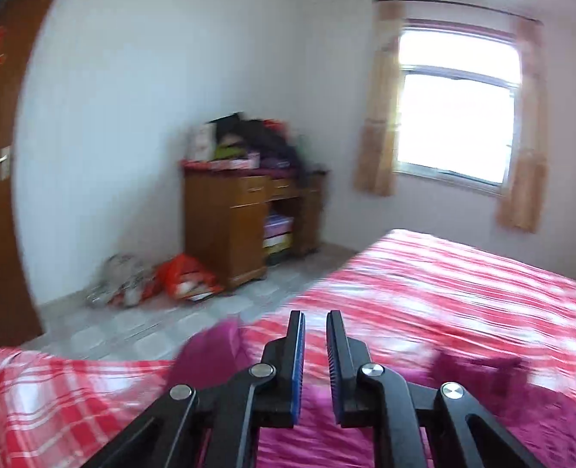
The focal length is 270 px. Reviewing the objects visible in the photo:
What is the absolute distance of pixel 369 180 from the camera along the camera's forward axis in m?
2.06

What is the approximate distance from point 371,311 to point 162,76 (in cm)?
177.8

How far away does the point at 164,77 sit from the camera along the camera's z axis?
4.532 ft

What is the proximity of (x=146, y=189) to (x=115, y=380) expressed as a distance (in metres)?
1.53

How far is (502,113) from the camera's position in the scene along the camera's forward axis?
145.4 centimetres

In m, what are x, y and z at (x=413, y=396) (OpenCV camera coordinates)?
(0.034, 0.045, 0.057)

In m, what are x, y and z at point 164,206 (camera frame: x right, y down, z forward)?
(-0.852, -0.198, 1.675)

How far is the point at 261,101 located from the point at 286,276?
151.1 cm

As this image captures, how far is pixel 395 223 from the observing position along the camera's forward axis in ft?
6.88

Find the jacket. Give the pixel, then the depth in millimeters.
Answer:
(310, 461), 181 millimeters

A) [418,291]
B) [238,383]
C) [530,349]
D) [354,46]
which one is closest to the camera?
[238,383]

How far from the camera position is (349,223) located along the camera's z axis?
232.5 cm

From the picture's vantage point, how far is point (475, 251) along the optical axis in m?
1.05

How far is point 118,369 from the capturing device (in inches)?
11.28

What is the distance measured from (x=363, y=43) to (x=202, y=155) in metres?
1.81

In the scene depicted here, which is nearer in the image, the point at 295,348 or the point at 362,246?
the point at 295,348

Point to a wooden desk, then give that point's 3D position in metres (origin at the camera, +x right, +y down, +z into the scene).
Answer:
(224, 229), at (-0.386, -0.029, 1.576)

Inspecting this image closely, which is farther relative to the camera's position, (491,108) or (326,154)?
(326,154)

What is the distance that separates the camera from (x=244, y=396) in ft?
0.20
